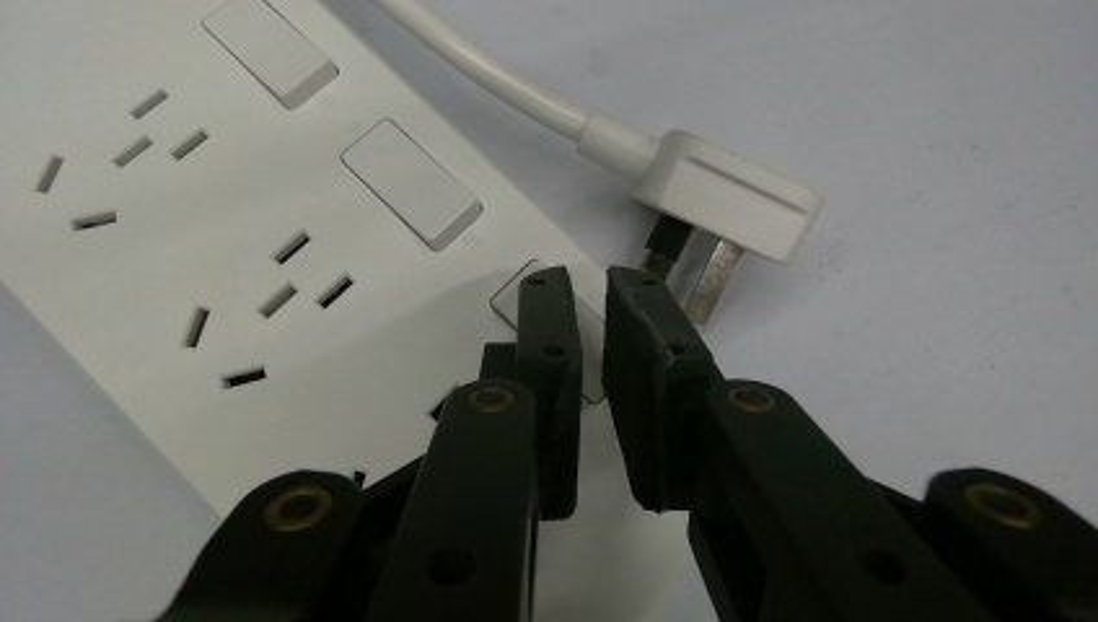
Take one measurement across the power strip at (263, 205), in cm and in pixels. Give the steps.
True size ~ 8.4 cm
Endpoints: (93, 376), (393, 76)
Size in pixels = sqrt((393 - 93)**2 + (376 - 76)**2) = 424 px
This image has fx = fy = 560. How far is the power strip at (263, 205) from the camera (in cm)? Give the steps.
Distance from the camera = focal length * true size / size in pixels = 560 * 8.4 / 424 = 11.1 cm
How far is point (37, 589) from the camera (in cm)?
11.7
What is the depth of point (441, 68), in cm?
14.9
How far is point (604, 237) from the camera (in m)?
0.14
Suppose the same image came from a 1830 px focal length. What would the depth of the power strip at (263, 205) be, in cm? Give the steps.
Distance from the camera = focal length * true size / size in pixels = 1830 * 8.4 / 424 = 36.3 cm
